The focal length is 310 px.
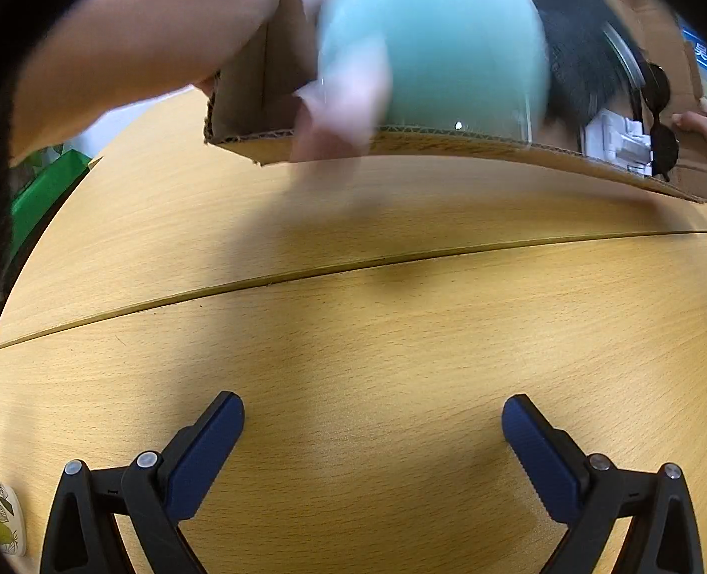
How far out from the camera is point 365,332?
0.145 meters

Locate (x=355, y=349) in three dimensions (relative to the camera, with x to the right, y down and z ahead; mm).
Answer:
(1, 29, 140)

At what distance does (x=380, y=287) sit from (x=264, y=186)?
5.00 inches

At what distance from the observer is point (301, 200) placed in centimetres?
20.6

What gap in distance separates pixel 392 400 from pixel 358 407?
1.5cm

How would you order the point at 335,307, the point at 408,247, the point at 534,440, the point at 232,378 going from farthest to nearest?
the point at 408,247 → the point at 335,307 → the point at 232,378 → the point at 534,440

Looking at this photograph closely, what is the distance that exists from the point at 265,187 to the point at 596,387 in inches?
9.94

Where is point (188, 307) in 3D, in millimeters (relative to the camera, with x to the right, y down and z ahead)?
(-95, 11, 158)

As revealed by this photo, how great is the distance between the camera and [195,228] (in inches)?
7.58

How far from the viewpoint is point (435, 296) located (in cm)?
15.6

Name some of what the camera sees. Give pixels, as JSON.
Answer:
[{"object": "blurred teal plush toy", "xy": [434, 44]}]

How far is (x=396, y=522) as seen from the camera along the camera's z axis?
0.092 m

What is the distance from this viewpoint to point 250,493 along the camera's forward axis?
0.329 feet

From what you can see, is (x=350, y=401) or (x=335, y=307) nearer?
(x=350, y=401)

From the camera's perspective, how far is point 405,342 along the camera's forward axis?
0.463 ft

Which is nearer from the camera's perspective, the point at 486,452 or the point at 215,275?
the point at 486,452

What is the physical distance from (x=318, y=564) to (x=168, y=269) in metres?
0.183

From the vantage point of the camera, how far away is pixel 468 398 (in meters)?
0.122
